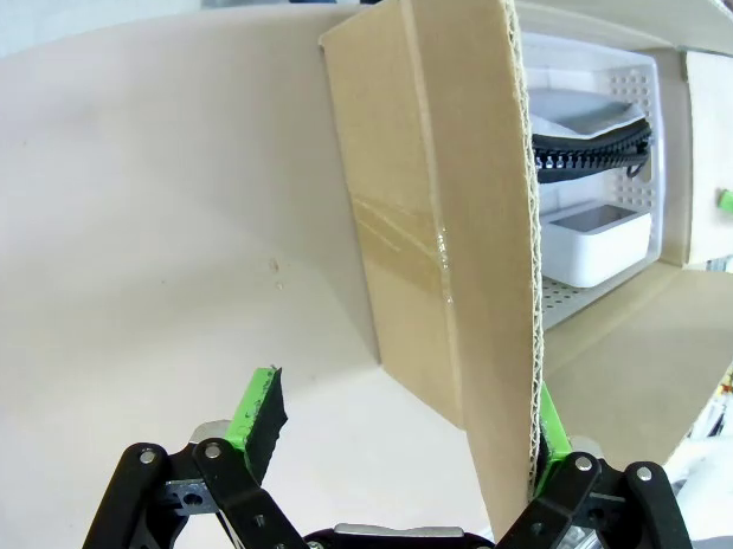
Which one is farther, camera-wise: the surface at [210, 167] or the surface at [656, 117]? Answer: The surface at [656, 117]
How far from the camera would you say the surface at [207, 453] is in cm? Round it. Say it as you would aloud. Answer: Nine centimetres
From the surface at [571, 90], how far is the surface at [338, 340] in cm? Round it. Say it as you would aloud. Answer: Thirty-two centimetres
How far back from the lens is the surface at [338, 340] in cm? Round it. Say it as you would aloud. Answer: Thirty-two centimetres
